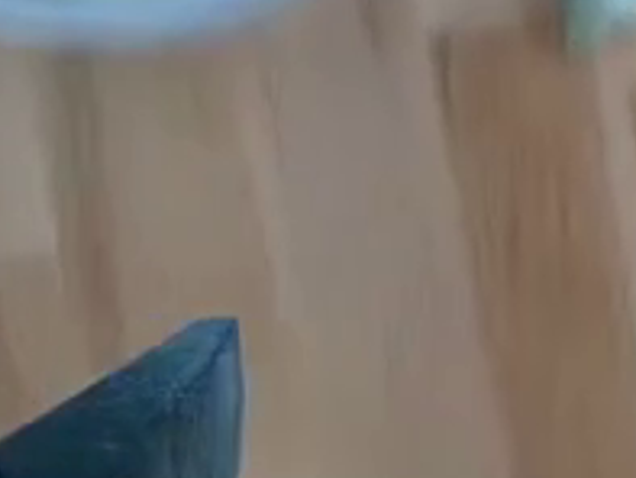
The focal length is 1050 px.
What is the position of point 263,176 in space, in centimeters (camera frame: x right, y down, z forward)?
(-1.1, -1.4, 23.8)

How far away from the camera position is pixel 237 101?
9.36 inches

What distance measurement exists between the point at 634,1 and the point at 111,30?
12.7 cm

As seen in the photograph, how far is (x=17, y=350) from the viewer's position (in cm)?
23.8

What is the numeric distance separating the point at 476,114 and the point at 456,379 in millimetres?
60

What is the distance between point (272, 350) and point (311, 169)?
4.1 centimetres

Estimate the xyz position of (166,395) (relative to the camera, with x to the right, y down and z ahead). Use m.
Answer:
(-0.012, 0.013, 0.089)

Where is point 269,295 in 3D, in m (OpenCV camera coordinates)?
(-0.010, 0.012, 0.237)

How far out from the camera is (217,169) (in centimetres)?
23.8

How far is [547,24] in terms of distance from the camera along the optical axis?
0.778 ft

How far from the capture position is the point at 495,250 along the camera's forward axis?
0.237m

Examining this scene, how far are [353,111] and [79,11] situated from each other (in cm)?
8.9

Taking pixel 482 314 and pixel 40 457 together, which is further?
pixel 482 314

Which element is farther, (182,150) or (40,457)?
(182,150)

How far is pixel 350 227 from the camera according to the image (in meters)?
0.237

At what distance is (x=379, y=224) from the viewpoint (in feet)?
0.778

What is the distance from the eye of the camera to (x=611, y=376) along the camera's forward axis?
236 mm

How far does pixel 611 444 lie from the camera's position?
0.775 ft

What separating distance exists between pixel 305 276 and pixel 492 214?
0.045 metres
